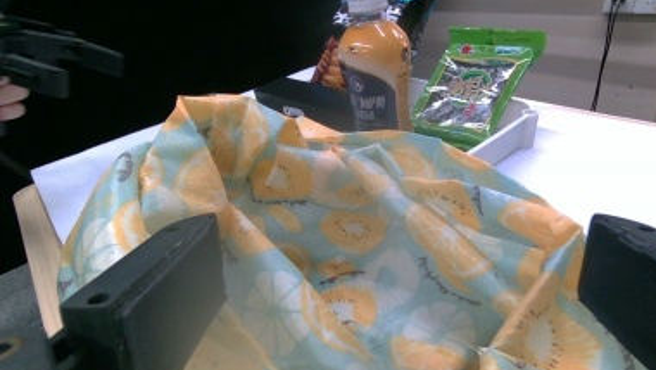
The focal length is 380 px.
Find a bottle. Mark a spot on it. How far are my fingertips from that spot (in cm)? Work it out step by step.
Where the fingertips would meet: at (395, 223), depth ≈ 11.2 cm
Bottle: at (375, 51), depth ≈ 29.0 cm
Forward = object depth − fingertip depth = 29.0 − 11.2 = 17.8 cm
Right of the fingertips ≈ -0.1 cm
Down from the fingertips ≈ -12.3 cm
Total distance = √(forward² + right² + down²) = √(17.8² + (-0.1)² + (-12.3)²) = 21.6 cm
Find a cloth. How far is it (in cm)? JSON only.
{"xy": [349, 196], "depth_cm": 21.3}
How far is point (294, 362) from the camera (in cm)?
15.9
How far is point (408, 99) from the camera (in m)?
0.326
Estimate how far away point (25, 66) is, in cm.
32.3
